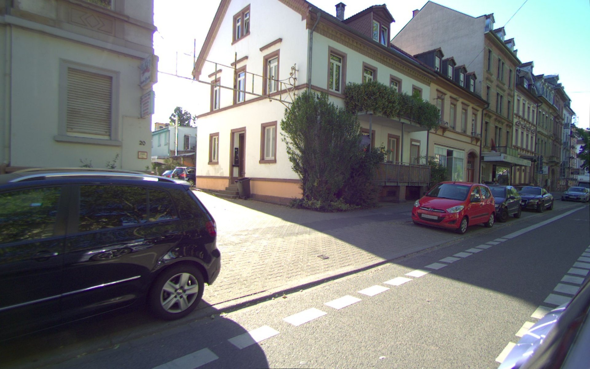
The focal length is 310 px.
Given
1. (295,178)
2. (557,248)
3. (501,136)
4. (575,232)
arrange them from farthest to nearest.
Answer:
(501,136) > (295,178) > (575,232) > (557,248)

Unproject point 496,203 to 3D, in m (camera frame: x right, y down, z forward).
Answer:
(7.30, 0.75, 10.82)

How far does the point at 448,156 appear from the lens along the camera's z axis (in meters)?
23.2

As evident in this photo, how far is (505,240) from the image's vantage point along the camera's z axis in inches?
324

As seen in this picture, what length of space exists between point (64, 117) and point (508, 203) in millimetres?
15344

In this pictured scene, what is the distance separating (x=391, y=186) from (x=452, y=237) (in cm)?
969

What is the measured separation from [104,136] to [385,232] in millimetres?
8246

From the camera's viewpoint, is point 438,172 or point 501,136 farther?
point 501,136

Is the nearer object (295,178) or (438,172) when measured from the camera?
(295,178)

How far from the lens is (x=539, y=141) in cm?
4193

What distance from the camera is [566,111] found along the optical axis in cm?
5454

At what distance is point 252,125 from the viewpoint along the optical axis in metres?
16.5

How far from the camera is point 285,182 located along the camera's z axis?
14357 millimetres

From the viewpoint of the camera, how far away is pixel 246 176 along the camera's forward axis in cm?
1622

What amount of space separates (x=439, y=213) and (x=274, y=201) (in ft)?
24.5

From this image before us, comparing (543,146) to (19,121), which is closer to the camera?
(19,121)

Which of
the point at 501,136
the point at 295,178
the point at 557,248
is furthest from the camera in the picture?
the point at 501,136

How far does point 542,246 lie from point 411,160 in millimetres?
12406

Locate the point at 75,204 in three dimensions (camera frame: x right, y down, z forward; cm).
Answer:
(-199, 21, 281)

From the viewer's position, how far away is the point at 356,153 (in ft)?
41.9

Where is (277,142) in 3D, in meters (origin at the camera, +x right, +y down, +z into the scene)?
(-0.64, -1.78, 14.76)

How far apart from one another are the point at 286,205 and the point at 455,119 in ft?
58.5

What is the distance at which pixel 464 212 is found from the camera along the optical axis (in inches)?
361
